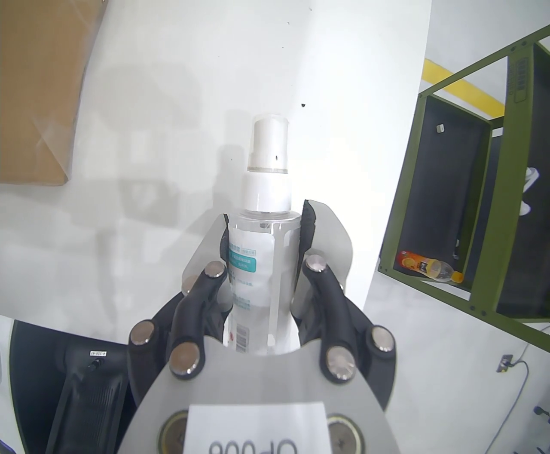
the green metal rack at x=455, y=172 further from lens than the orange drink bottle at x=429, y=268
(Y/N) Y
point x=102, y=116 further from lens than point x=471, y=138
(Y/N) N
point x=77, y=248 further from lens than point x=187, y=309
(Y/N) Y
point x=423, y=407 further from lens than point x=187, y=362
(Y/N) Y
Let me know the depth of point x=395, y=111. 170 millimetres
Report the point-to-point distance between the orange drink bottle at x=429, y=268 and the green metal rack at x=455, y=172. 411 millimetres
